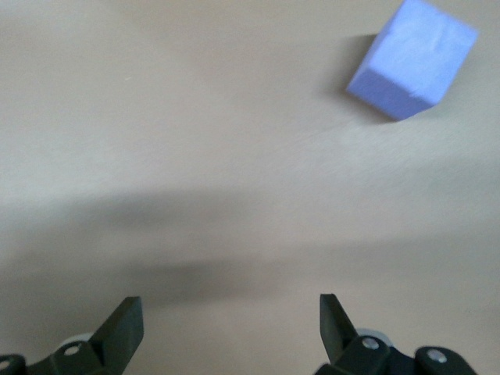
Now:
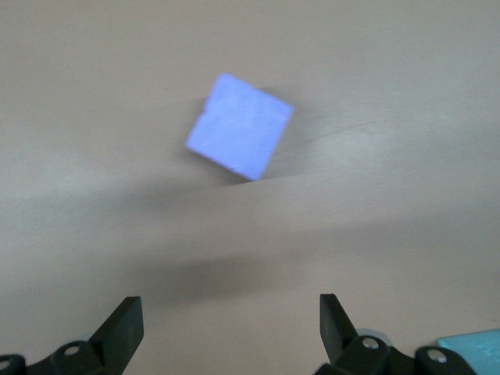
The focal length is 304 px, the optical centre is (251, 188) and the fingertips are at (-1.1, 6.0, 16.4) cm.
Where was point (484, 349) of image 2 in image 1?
out of view
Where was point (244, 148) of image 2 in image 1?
[425, 71]
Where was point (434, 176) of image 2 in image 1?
out of view
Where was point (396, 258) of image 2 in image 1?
out of view
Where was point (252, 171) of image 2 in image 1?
[434, 94]
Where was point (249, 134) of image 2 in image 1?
[432, 59]
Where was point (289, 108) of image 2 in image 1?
[475, 34]
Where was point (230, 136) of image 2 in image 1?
[412, 59]
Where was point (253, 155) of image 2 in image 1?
[434, 79]
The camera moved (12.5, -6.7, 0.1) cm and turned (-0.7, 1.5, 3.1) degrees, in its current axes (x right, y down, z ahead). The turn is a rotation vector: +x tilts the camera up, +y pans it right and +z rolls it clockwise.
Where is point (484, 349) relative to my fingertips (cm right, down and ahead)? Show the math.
In image 1: out of view, so can't triangulate
Estimated depth ≈ 26.3 cm
Right of the camera ≈ 20.4 cm
Down from the camera ≈ 14.1 cm
From the fingertips = (right, down, depth) - fingertips = (20.4, 14.1, 26.3) - (-1.1, 6.0, 16.4) = (21.5, 8.1, 9.9) cm
Is that point where the fingertips would close? no
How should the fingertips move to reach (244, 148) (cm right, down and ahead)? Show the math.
In image 1: (425, 71)
Lens distortion: small
With the camera's turn undone = (425, 71) rotated by (0.7, -1.5, -3.1) degrees = (409, 59)
Parallax in x = 409 - 244 = 165 px
Pixels from centre = 409 - 251 = 158 px
Depth = (focal length * move right - pixels from centre * move ahead) / parallax = (304 * 12.5 - 158 * 0.1) / 165 = (3800 - 15.8) / 165 = 3784.2 / 165 = 22.9 cm
Right of the camera = (x - centre x) * depth / focal length = (244 - 251) * 22.9 / 304 = -0.5 cm
Down from the camera = (y - centre y) * depth / focal length = (148 - 188) * 22.9 / 304 = -3.0 cm
From the fingertips = (right, down, depth) - fingertips = (-0.5, -3.0, 22.9) - (-1.1, 6.0, 16.4) = (0.6, -9.0, 6.5) cm
Is that point where the fingertips would close? no
